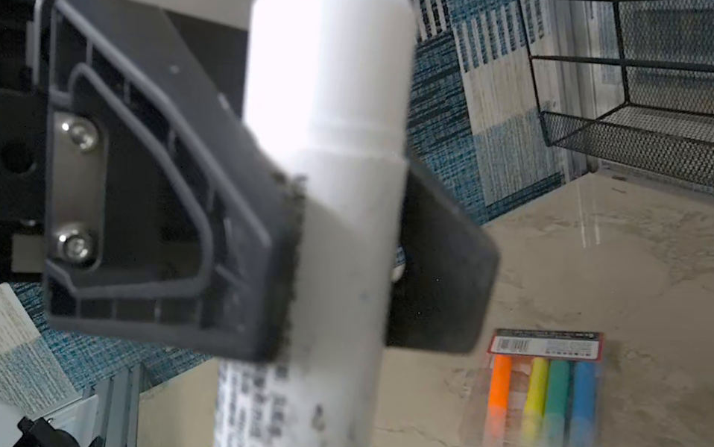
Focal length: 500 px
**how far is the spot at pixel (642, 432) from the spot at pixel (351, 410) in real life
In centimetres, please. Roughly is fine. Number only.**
41

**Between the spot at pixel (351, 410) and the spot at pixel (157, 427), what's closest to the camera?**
spot at pixel (351, 410)

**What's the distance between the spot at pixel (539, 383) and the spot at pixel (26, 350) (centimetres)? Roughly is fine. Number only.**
64

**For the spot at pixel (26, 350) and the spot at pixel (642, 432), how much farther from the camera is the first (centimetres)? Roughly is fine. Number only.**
23

